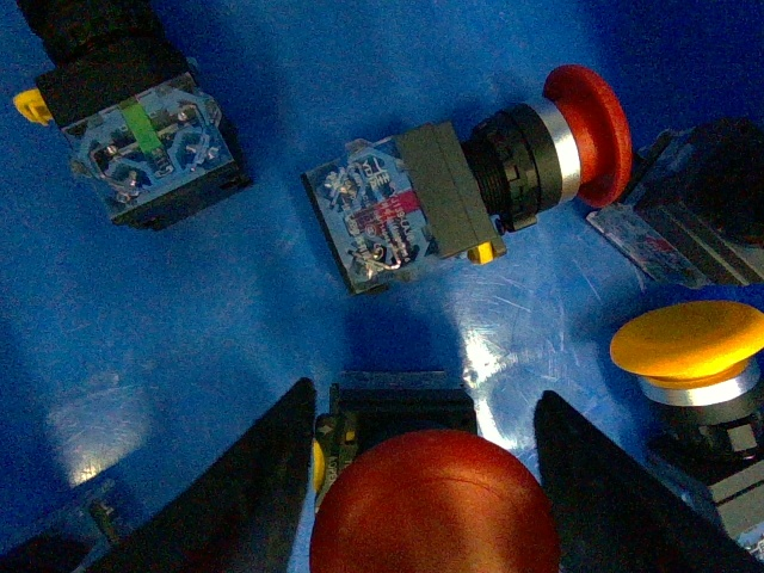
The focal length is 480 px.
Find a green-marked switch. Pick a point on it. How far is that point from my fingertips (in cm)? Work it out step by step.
Where the fingertips would meet: pixel (423, 393), depth ≈ 10.2 cm
Green-marked switch: pixel (143, 145), depth ≈ 10.9 cm
Ahead = object depth − fingertip depth = 10.9 − 10.2 = 0.7 cm
Right of the fingertips ≈ -6.3 cm
Down from the fingertips ≈ -5.5 cm
Total distance = √(ahead² + right² + down²) = √(0.7² + (-6.3)² + (-5.5)²) = 8.4 cm
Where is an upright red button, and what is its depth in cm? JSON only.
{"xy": [436, 506], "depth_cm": 6.6}
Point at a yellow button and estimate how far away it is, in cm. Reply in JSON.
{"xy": [691, 346], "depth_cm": 11.7}
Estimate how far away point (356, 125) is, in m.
0.138
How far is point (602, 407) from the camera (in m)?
0.145
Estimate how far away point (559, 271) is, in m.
0.143
